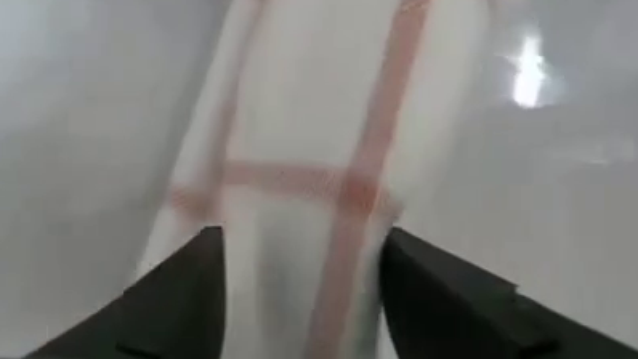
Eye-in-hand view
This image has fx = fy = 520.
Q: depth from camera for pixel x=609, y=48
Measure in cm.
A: 26.2 centimetres.
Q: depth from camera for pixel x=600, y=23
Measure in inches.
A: 10.2 inches.
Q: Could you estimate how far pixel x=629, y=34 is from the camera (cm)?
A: 27.1 centimetres.
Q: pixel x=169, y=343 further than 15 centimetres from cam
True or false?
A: False.
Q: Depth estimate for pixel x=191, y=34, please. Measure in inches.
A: 5.7 inches.
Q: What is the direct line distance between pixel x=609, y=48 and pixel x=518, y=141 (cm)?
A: 8.2 centimetres.
